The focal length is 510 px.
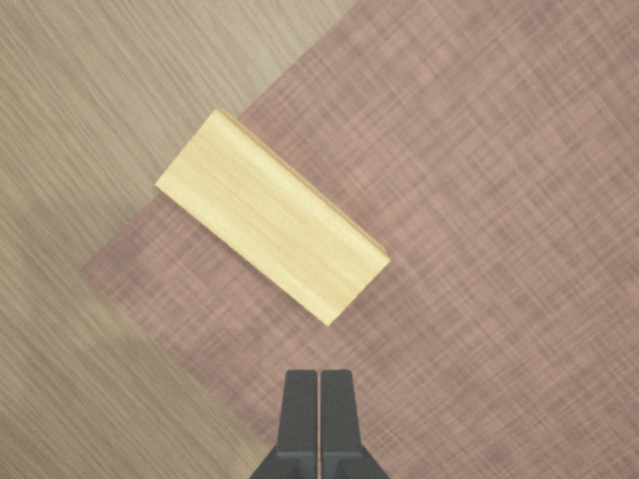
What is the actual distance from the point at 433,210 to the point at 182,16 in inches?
5.30

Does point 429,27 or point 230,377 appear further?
point 230,377

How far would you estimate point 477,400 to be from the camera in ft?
0.82

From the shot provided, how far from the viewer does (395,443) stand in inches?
10.07

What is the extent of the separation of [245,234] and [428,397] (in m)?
0.12

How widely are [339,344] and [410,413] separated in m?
0.05

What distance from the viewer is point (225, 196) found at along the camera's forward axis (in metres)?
0.20

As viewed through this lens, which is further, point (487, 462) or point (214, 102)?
point (487, 462)

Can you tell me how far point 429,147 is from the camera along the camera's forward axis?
22.1 cm

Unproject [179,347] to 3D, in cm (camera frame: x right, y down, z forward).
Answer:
(-6.7, 5.2, 24.3)

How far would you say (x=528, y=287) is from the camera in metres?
0.24

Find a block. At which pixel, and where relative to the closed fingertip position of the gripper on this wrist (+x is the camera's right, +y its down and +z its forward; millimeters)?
[273, 217], offset (-19, -55, 66)

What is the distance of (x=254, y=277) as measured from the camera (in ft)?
0.77

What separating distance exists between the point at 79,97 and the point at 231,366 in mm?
139

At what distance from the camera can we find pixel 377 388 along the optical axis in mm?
249

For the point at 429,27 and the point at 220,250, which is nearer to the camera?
the point at 429,27

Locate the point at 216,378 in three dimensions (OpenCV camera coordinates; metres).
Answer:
(-0.050, 0.067, 0.247)

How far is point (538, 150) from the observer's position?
222 millimetres
